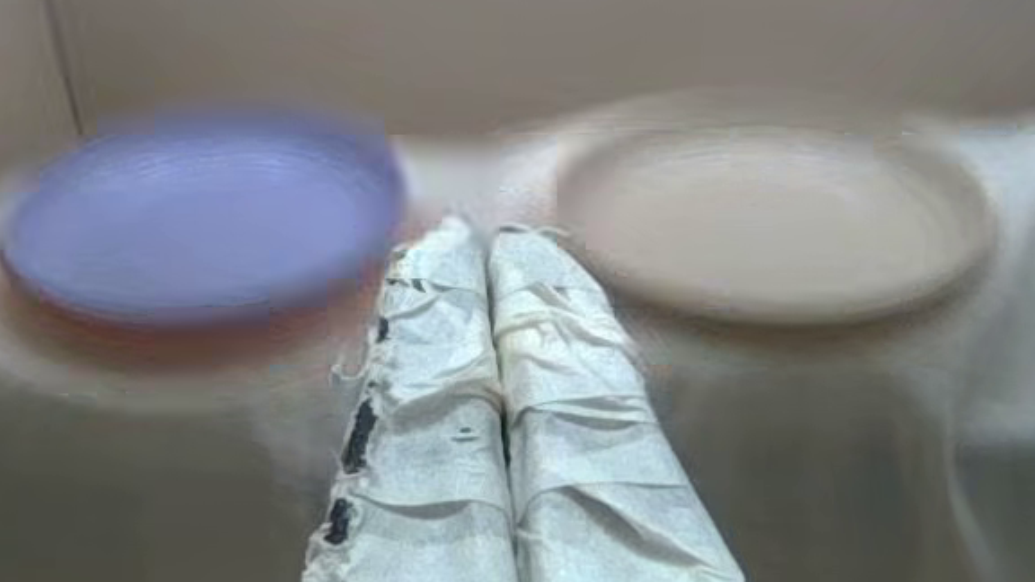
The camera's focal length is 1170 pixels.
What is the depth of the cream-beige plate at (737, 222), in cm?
51.4
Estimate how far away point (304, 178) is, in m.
0.62
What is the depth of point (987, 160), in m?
0.56
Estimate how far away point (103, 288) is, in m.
0.53
